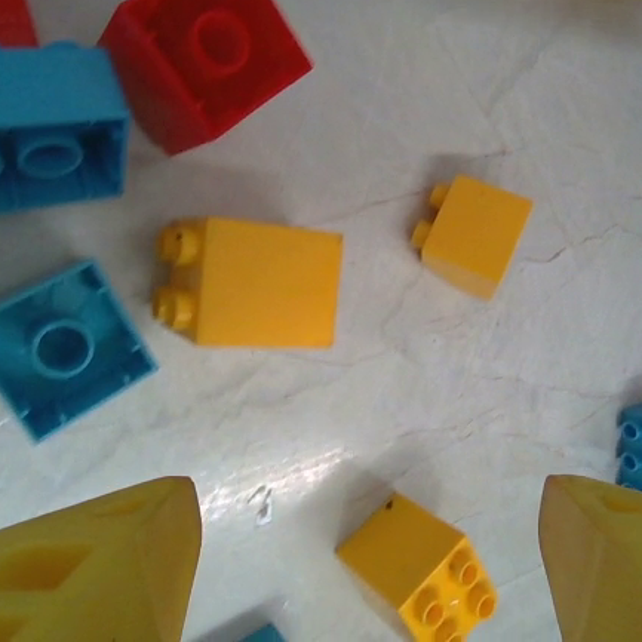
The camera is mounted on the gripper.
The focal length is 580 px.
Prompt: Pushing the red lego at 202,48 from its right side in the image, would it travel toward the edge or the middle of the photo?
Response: The edge.

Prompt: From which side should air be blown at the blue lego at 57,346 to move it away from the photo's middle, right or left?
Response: Right.

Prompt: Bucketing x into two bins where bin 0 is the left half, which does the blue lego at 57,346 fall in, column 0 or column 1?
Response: Column 0.

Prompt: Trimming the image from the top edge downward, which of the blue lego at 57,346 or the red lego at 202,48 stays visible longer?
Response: The blue lego.

